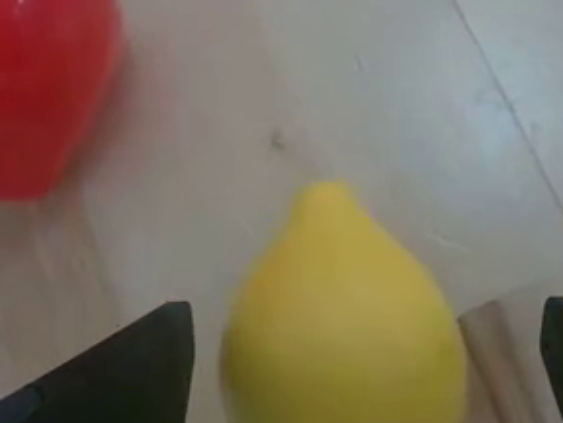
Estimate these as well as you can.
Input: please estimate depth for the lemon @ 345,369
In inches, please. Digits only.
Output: 3.9
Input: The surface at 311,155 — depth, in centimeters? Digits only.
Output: 13.9
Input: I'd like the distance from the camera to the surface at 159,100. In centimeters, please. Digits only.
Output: 14.4
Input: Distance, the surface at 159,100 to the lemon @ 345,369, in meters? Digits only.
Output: 0.077
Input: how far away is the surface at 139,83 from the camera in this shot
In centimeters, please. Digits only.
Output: 14.5
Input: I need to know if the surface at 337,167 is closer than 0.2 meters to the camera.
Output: yes
